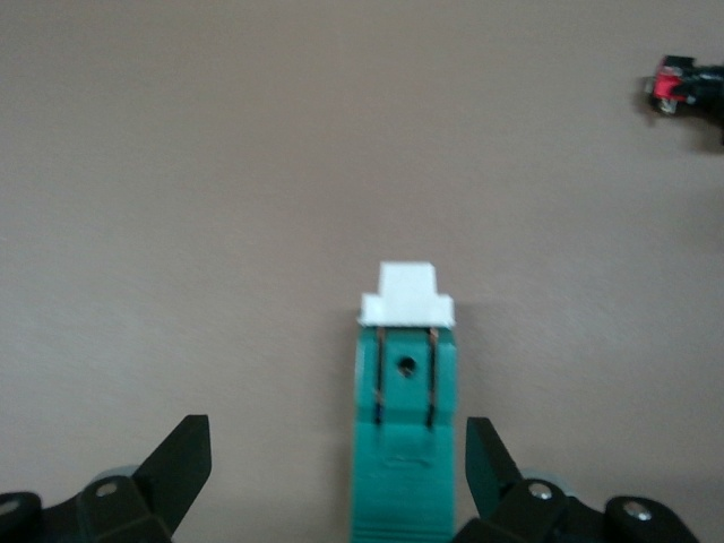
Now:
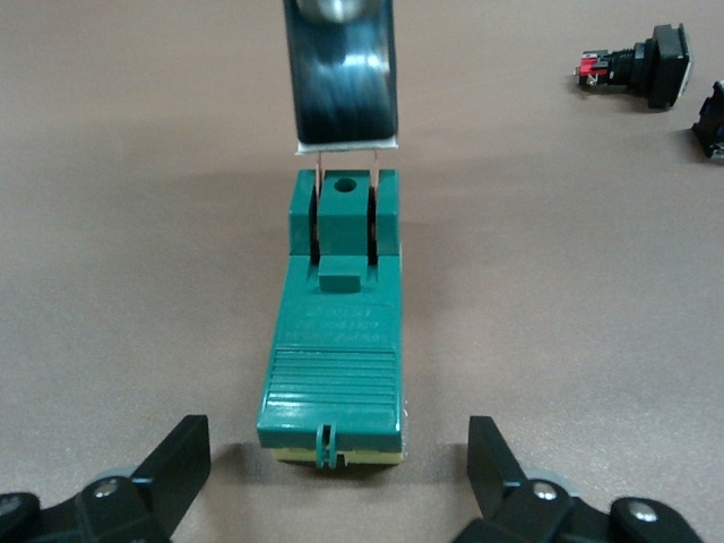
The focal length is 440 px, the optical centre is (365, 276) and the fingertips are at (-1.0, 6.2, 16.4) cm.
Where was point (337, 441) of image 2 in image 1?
out of view
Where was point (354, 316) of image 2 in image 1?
[415, 494]
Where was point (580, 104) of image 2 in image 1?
[648, 134]
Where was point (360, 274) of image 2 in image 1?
[418, 444]
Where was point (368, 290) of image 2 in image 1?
[426, 465]
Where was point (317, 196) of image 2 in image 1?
[380, 362]
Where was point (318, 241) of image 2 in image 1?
[381, 406]
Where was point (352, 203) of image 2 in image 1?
[412, 391]
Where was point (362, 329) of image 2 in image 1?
[422, 509]
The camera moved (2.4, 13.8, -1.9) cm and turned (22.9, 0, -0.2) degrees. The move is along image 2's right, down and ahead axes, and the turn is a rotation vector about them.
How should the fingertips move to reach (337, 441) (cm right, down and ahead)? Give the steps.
Match in image 1: out of view, so can't triangulate
Depth by eye ≈ 12.7 cm
Right of the camera = (x - centre x) * depth / focal length = (337 - 365) * 12.7 / 440 = -0.8 cm
Down from the camera = (y - centre y) * depth / focal length = (441 - 276) * 12.7 / 440 = 4.8 cm
From the fingertips = (right, down, depth) - fingertips = (-0.8, 4.8, 12.7) - (-1.0, 6.2, 16.4) = (0.2, -1.4, -3.7) cm
Between the fingers? maybe
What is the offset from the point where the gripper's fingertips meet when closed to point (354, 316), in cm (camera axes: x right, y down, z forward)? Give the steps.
Match in image 1: (415, 494)
Lens distortion: small
Without the rotation = (415, 494) rotated by (-22.9, 0, 0.2) degrees = (432, 787)
Disparity in y = 787 - 316 = 471 px
Pixels from centre = 787 - 276 = 511 px
Depth = (focal length * move down - pixels from centre * move ahead) / disparity = (440 * 13.8 - 511 * (-1.9)) / 471 = (6072 - (-970.9)) / 471 = 7042.9 / 471 = 15.0 cm
Right of the camera = (x - centre x) * depth / focal length = (354 - 365) * 15.0 / 440 = -0.4 cm
Down from the camera = (y - centre y) * depth / focal length = (316 - 276) * 15.0 / 440 = 1.4 cm
From the fingertips = (right, down, depth) - fingertips = (-0.4, 1.4, 15.0) - (-1.0, 6.2, 16.4) = (0.6, -4.8, -1.4) cm
Between the fingers? no
